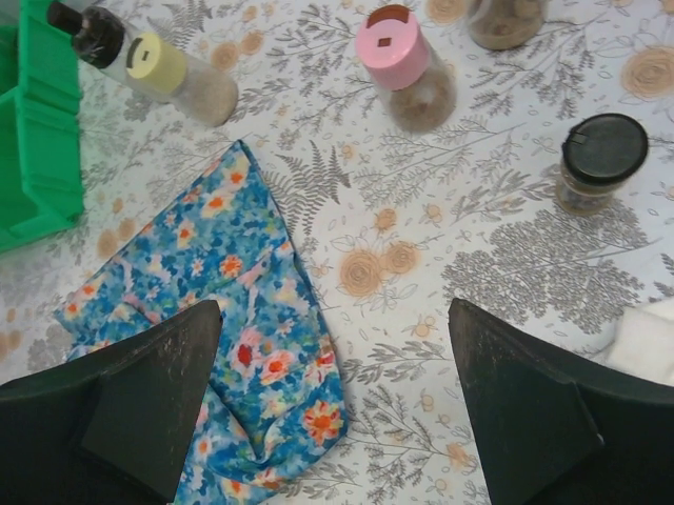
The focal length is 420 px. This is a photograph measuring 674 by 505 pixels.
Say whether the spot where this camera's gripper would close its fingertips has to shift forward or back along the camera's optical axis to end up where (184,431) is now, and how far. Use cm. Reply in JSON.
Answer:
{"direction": "back", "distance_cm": 3.5}

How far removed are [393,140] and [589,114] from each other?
0.528 ft

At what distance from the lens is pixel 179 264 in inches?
18.76

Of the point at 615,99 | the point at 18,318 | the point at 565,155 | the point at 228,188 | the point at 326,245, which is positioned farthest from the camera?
the point at 18,318

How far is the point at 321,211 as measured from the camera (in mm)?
416

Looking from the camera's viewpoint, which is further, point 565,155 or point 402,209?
point 402,209

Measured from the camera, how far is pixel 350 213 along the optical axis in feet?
1.322

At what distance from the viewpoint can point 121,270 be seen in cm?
51.2

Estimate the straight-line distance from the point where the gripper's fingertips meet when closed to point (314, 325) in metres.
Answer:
0.257

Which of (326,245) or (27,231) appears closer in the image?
(326,245)

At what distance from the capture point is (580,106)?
12.85 inches

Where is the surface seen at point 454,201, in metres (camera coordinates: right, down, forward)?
(0.102, -0.049, 0.362)

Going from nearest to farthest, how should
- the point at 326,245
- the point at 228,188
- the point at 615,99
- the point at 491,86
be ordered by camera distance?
the point at 615,99 < the point at 491,86 < the point at 326,245 < the point at 228,188

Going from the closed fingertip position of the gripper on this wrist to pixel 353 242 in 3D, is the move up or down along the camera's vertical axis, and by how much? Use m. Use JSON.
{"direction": "up", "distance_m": 0.033}

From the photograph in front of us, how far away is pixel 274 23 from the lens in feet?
1.522

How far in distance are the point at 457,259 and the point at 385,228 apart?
0.234 ft

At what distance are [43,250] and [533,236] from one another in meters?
0.655

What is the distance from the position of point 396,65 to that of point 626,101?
18.4cm

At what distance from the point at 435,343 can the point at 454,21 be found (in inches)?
11.52

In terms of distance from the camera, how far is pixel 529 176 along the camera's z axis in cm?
33.8

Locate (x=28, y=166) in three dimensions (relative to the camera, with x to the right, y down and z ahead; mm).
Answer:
(-383, -113, 508)

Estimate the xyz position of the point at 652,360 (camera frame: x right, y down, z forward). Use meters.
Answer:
(0.208, 0.068, 0.270)

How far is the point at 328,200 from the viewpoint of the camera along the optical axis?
1.359 feet

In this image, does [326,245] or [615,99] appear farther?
[326,245]

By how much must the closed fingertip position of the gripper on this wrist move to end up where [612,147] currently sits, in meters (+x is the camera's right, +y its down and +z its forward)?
(0.151, -0.079, 0.074)

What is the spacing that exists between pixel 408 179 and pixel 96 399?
13.45 inches

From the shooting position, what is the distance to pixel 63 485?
0.221ft
